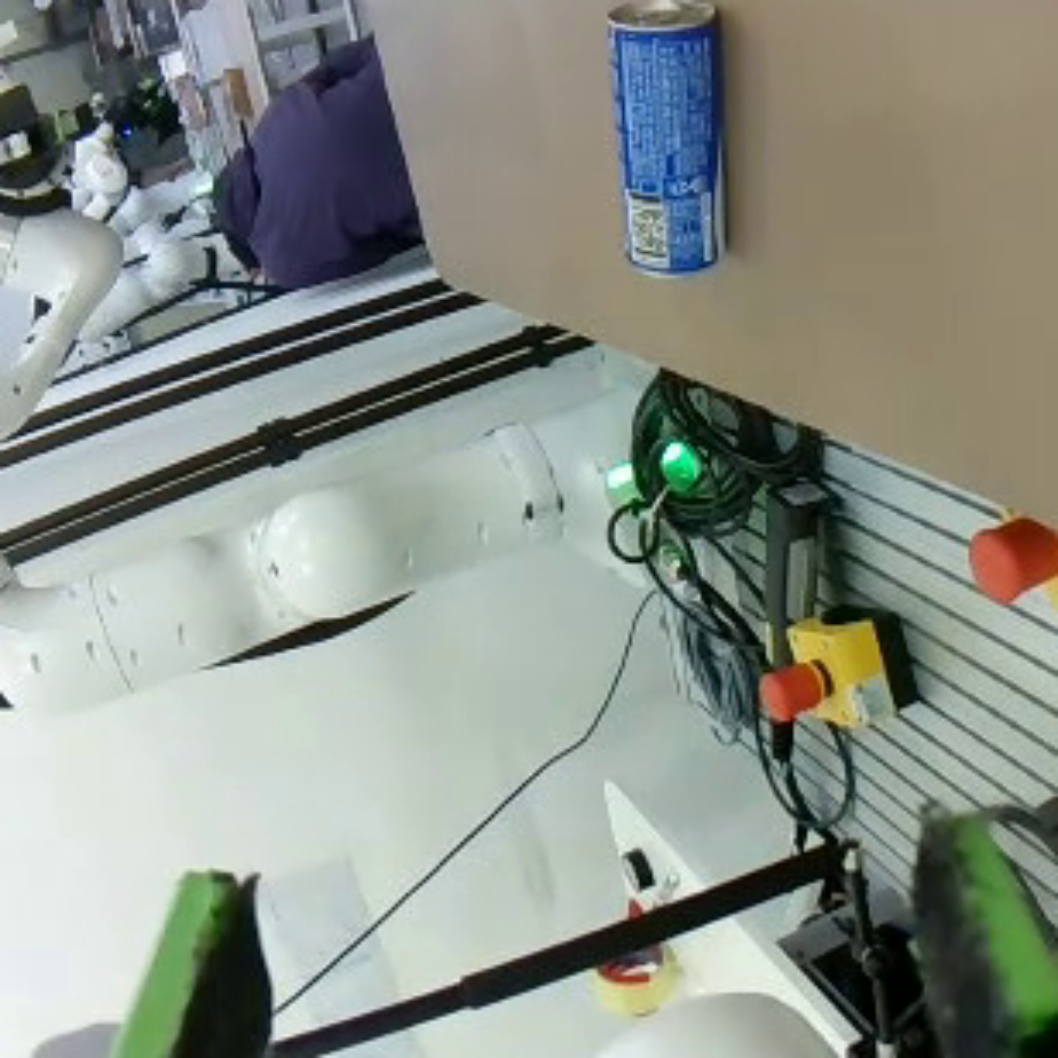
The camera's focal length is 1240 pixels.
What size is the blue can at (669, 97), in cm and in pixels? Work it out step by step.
Physical span ≈ 14.1 cm
Opposite edges: (662, 0), (682, 274)
Span in the image = √((682 - 662)² + (274 - 0)²) = 275 px
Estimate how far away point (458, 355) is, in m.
1.807
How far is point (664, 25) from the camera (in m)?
0.574
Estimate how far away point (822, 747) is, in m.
1.064
